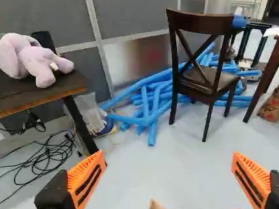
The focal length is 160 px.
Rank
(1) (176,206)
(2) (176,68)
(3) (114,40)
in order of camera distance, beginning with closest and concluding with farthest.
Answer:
1. (1) (176,206)
2. (2) (176,68)
3. (3) (114,40)

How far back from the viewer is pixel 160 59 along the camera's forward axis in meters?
1.811

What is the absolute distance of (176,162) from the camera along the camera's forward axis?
111.8cm

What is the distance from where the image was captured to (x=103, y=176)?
1110mm

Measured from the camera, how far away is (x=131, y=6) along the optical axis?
1453 mm

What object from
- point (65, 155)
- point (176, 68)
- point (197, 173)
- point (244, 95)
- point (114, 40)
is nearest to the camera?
point (197, 173)

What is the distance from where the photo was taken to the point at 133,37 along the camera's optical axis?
155.2cm

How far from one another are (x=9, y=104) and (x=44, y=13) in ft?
2.624

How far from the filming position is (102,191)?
102.0 cm

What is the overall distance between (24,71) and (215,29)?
0.920 m

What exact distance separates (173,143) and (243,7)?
24.469ft

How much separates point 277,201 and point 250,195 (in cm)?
3.3

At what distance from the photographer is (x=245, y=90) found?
71.47 inches

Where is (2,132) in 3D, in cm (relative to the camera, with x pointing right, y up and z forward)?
(-101.2, -22.0, 135.0)

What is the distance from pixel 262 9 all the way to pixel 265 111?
652.8 centimetres

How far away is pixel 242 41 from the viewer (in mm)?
2088

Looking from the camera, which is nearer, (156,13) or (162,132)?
(162,132)

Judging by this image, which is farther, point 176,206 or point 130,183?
point 130,183

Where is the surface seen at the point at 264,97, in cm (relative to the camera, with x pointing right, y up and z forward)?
(149.7, 9.6, 168.9)

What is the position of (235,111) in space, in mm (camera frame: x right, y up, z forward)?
(1010, -66, 1530)

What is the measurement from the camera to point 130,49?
1595 millimetres

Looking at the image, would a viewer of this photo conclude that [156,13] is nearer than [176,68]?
No

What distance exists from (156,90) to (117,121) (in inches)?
19.65
